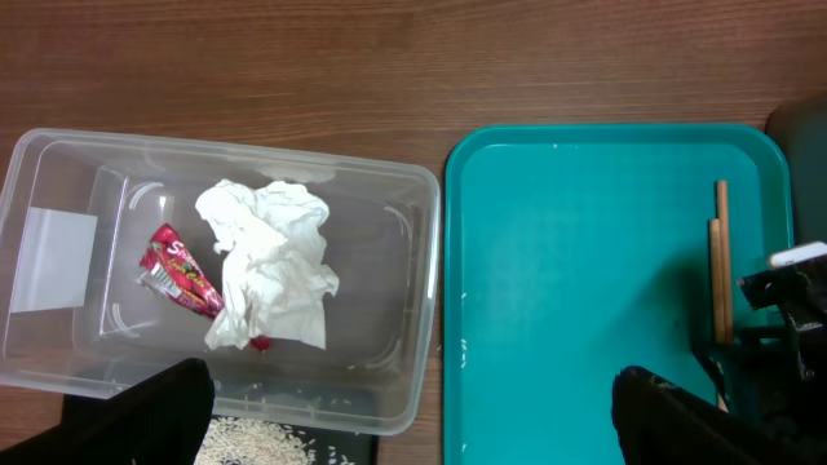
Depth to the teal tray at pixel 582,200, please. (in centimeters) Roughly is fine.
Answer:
39
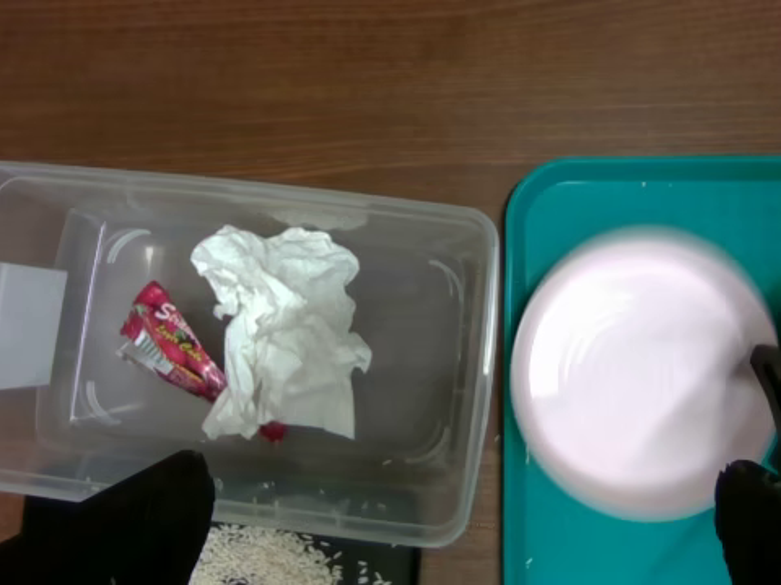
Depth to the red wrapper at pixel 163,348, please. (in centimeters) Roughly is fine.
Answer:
35
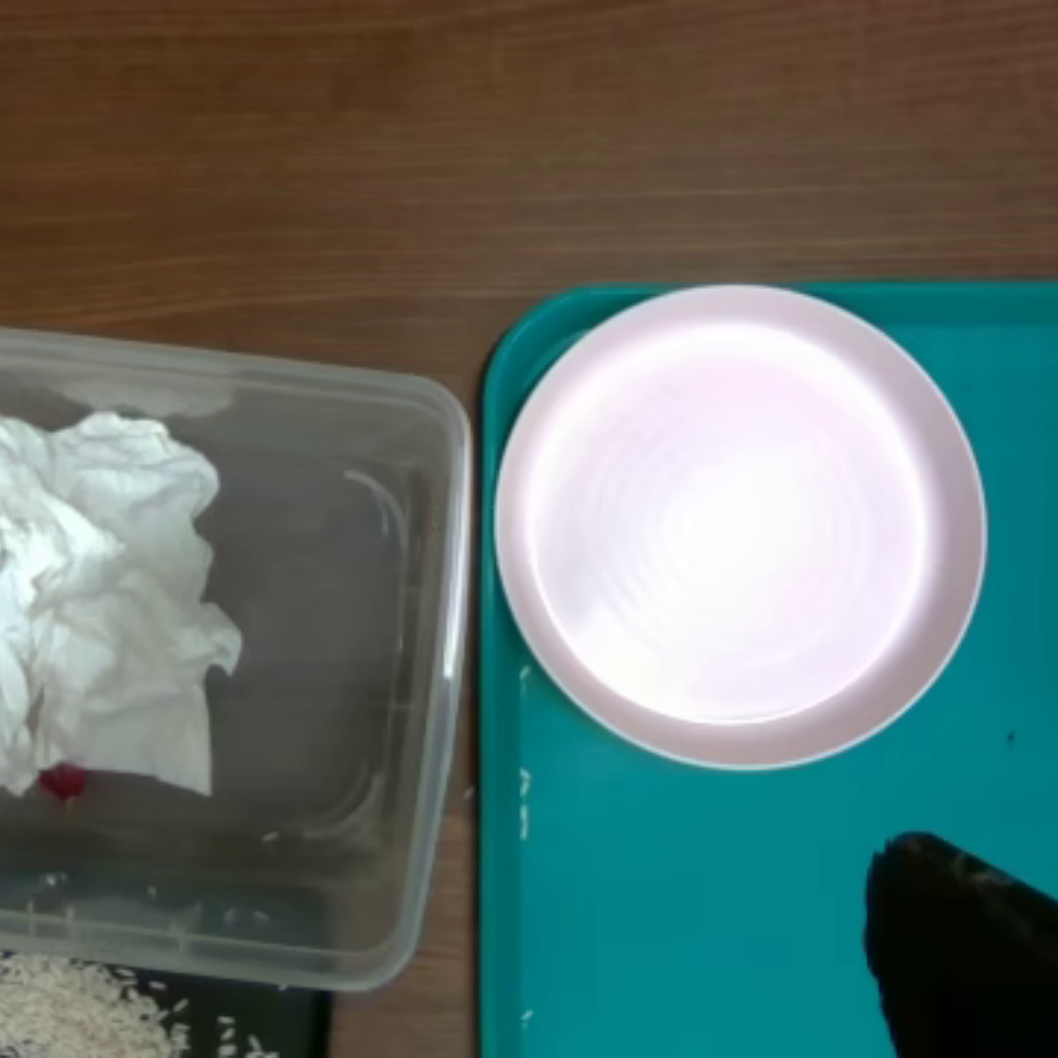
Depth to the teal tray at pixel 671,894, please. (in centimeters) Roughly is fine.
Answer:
37
